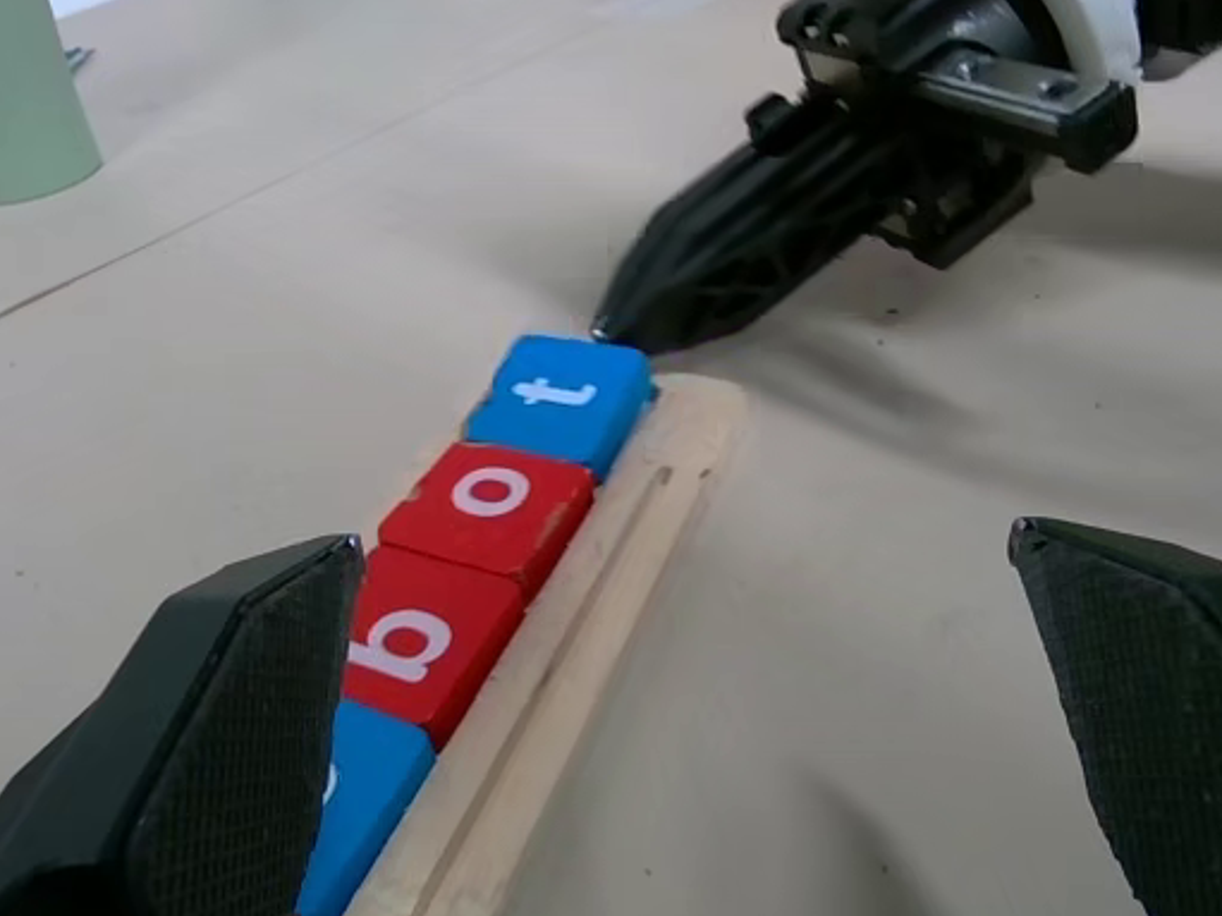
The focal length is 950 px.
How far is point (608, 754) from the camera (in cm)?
14.2
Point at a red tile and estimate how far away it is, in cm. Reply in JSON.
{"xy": [493, 508], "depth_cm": 16.9}
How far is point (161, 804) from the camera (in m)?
0.059
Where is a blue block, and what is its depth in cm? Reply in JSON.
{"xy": [567, 400], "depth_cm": 18.8}
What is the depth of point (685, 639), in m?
0.158
